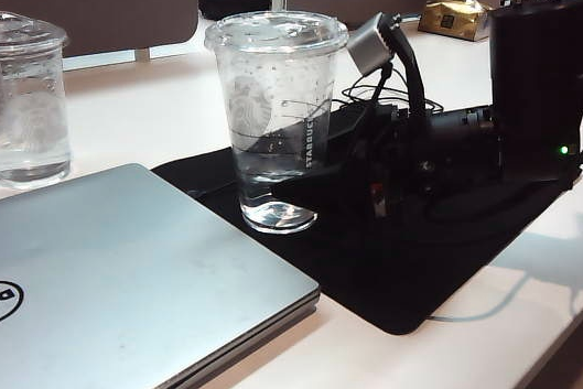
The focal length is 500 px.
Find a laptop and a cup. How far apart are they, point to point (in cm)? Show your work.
Laptop: pixel (92, 296), depth ≈ 29.6 cm
Cup: pixel (274, 55), depth ≈ 30.9 cm
Gap across the image ≈ 18.2 cm
Depth gap = 30.9 - 29.6 = 1.3 cm
Straight-line distance = √(gap across the image² + depth gap²) = √(18.2² + 1.3²) = 18.2 cm
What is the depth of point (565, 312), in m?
0.345
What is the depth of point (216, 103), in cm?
65.0
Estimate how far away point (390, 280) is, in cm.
35.8
